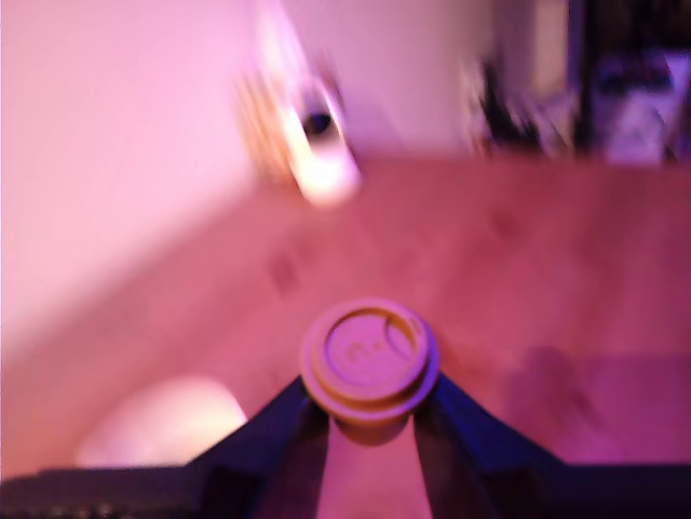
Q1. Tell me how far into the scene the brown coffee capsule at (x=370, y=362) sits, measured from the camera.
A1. roughly 10.8 cm

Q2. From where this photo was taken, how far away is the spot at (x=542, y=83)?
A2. roughly 169.9 cm

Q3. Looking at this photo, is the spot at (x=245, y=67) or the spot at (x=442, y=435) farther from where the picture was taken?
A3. the spot at (x=245, y=67)

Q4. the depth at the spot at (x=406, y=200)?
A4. roughly 56.5 cm

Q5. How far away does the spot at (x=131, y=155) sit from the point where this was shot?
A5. roughly 58.4 cm

